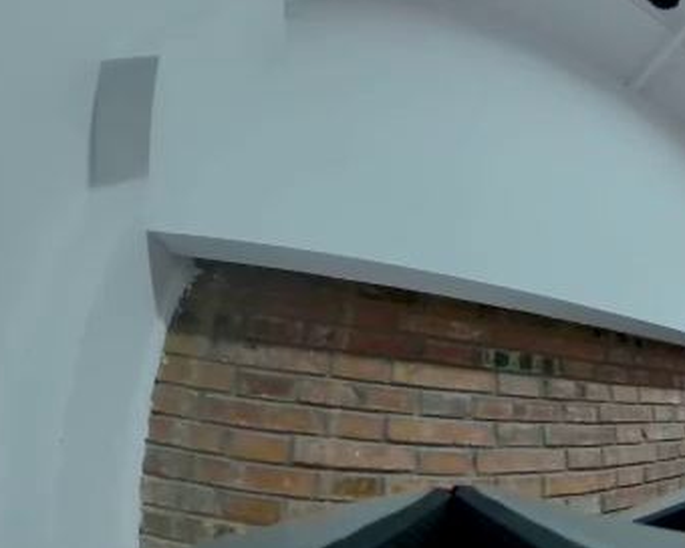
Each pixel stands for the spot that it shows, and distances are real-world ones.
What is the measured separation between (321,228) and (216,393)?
370 millimetres

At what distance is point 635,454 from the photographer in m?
0.45

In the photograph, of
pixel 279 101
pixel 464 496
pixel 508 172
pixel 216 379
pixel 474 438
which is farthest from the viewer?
pixel 279 101

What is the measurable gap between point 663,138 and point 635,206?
0.95 meters

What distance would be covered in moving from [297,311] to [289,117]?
44.0 centimetres

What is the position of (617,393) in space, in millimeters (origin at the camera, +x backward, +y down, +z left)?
(-542, 300, -718)

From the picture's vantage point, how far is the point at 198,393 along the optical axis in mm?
582

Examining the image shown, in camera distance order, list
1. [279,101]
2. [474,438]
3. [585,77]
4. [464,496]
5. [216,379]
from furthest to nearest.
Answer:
[585,77] > [279,101] > [216,379] > [474,438] > [464,496]

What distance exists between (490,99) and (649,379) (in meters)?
1.02

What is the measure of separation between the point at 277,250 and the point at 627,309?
79.3 centimetres

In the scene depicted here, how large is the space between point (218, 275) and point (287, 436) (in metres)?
0.37

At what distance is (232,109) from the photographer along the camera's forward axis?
73.2 cm

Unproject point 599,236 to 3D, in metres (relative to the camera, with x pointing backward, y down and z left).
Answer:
(-0.616, -0.134, -0.646)

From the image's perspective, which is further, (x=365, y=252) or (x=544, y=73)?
(x=544, y=73)

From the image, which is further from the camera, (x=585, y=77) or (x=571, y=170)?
(x=585, y=77)

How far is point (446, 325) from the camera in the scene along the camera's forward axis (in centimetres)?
64.5

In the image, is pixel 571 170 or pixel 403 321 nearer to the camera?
pixel 403 321

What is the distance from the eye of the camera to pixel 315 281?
0.70m

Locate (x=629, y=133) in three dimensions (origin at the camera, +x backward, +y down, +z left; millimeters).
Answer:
(-936, -716, -1166)

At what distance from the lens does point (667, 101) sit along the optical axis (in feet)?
3.84

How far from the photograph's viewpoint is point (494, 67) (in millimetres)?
977

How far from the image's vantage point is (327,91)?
0.78 m

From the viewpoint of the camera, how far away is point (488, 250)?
56.9 centimetres
